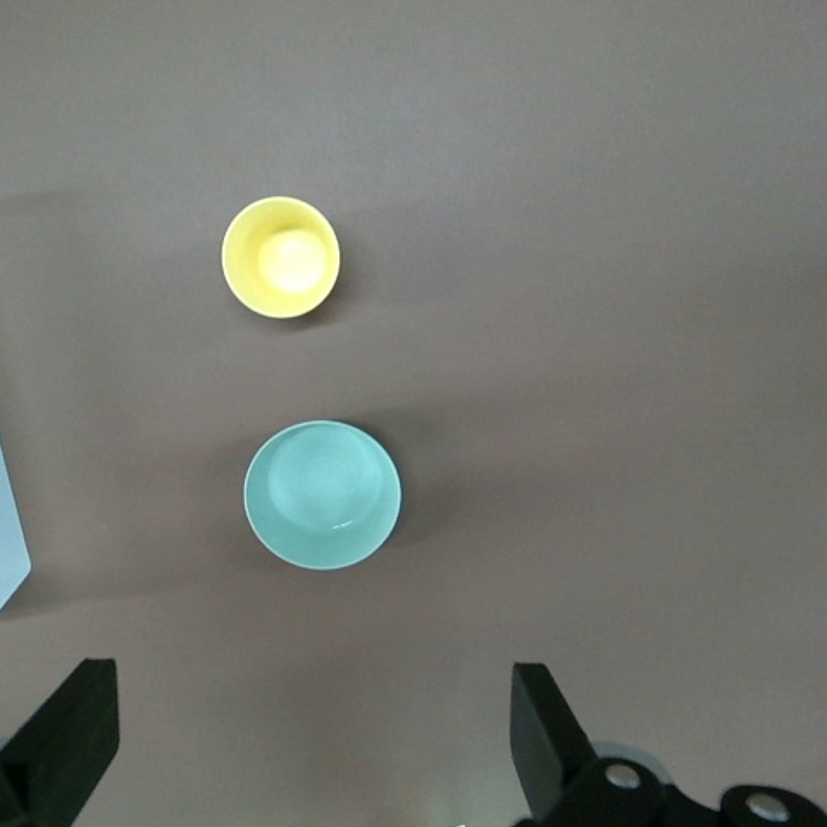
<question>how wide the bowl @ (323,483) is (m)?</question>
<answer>~0.12 meters</answer>
